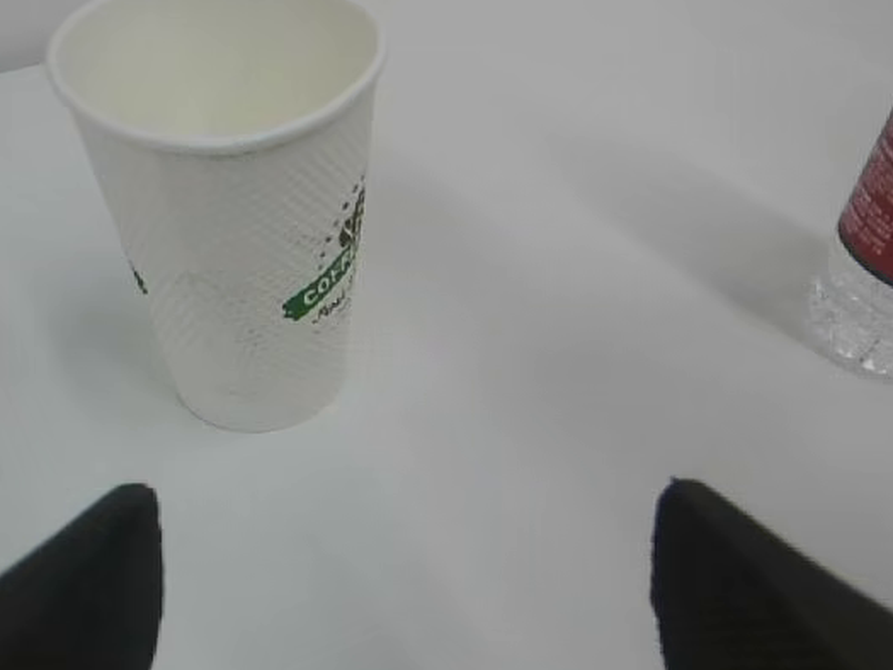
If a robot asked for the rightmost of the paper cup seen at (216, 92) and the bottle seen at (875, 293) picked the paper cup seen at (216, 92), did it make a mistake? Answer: yes
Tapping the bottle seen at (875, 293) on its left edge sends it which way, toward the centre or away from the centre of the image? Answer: away from the centre
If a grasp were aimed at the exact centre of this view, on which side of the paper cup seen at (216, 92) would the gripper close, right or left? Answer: right
